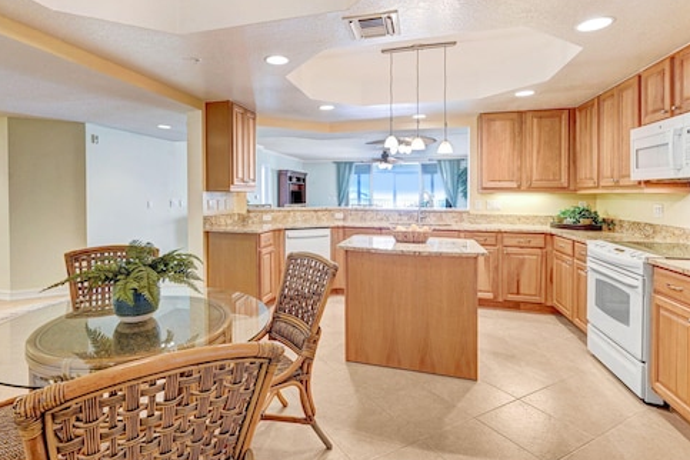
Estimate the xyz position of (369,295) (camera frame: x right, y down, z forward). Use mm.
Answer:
(163, 480, 3038)

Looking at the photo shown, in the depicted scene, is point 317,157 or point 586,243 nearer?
point 586,243

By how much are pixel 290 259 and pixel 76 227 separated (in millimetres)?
4256

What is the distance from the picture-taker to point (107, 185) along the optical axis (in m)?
5.26

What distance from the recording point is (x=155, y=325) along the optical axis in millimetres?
1722

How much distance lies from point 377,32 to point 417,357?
220 centimetres

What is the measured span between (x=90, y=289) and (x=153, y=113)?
2.73m

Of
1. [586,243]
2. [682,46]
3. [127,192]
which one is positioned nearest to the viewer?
[682,46]

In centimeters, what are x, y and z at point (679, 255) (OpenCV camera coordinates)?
(199, 14, 263)

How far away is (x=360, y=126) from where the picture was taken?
5.31 meters

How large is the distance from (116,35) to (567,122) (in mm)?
4419

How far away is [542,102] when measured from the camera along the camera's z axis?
14.0ft

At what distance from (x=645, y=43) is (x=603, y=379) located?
2245 mm

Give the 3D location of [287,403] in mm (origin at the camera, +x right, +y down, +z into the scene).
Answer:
(-360, 1045, 2437)

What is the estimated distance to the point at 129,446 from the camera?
80 cm

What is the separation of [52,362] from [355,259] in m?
2.07

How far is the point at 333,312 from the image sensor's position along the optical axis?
4.48 m

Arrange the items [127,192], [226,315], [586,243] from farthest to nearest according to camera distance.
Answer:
[127,192] > [586,243] > [226,315]

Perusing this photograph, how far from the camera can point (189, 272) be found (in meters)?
1.85

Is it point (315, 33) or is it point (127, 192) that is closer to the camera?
point (315, 33)

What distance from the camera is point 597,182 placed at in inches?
157

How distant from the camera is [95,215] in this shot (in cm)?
507

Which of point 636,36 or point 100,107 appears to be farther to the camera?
point 100,107
